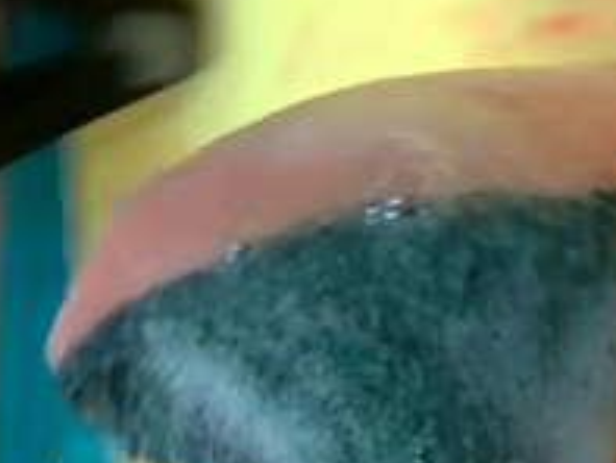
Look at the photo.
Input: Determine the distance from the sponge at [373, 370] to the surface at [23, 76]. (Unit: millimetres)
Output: approximately 112 millimeters
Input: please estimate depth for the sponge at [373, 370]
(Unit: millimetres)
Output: approximately 85 millimeters
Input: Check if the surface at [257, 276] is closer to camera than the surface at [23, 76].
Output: yes
